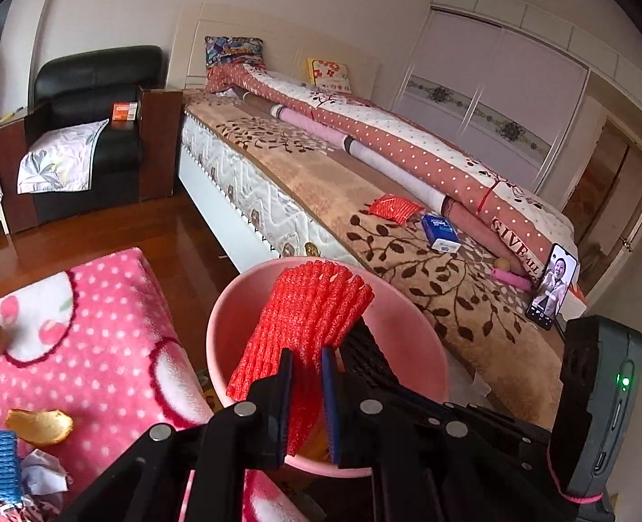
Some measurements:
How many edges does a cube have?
A cube has twelve edges.
I need to know: is the spot at pixel x=353, y=422 over 0.044 m from the camera? Write 1 for yes and 0 for no.
1
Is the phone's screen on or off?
The phone's screen is on, showing a picture of a person.
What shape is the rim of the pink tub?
Round
How far off is the red packet at pixel x=394, y=207 from whoever took this picture?
Estimated at 0.48 m.
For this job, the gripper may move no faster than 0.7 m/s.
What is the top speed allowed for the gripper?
The gripper's top allowed speed is 0.7 m/s.
Measured from the camera, is the bed at pixel x=401, y=251 farther than the pink basin at pixel x=405, y=337? Write 1 for yes and 0 for no.
1
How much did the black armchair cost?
Can't tell from a photo
